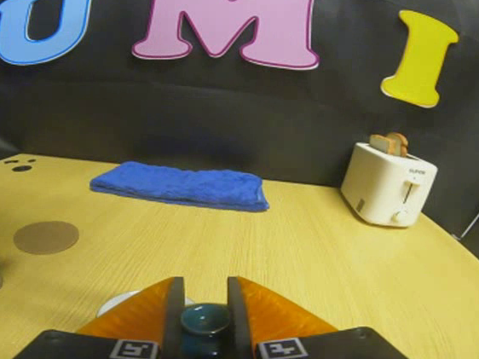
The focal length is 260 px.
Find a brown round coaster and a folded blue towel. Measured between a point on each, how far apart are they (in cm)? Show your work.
Brown round coaster: pixel (46, 237), depth ≈ 31.1 cm
Folded blue towel: pixel (181, 186), depth ≈ 49.7 cm
Gap in the image plane ≈ 20.1 cm
Depth gap = 49.7 - 31.1 = 18.6 cm
Total distance = √(gap in the image plane² + depth gap²) = √(20.1² + 18.6²) = 27.4 cm
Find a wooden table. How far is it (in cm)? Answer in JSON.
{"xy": [338, 269], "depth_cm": 29.7}
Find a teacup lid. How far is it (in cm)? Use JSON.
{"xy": [207, 328], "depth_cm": 9.9}
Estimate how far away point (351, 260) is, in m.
0.314
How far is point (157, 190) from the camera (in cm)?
46.7
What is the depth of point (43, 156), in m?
0.668
